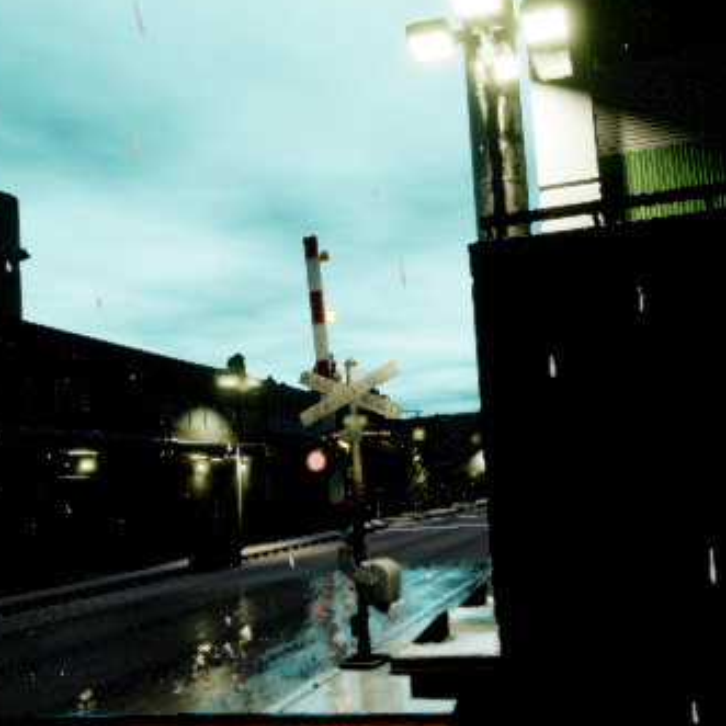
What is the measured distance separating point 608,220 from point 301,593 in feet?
55.9

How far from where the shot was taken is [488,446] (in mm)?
5755

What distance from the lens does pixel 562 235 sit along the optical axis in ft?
18.8

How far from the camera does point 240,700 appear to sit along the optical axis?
451 inches

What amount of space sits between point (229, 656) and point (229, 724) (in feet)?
19.6

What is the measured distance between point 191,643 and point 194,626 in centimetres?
247

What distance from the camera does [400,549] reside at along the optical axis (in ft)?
121

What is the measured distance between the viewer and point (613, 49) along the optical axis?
36.4 feet

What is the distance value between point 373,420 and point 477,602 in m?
67.5

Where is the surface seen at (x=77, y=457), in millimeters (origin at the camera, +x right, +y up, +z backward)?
(-12464, -4374, -34551)

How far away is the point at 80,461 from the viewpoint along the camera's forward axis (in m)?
34.6

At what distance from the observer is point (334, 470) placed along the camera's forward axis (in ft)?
40.1

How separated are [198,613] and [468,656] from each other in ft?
56.9

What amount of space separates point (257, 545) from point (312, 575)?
1884 centimetres

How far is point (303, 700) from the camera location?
33.0 feet

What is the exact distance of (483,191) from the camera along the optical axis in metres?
12.4

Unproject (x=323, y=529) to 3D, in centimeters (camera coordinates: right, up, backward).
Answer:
(-275, -1327, -5642)

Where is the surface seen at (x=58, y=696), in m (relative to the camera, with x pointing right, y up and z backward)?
(-5.15, -5.84, -13.16)
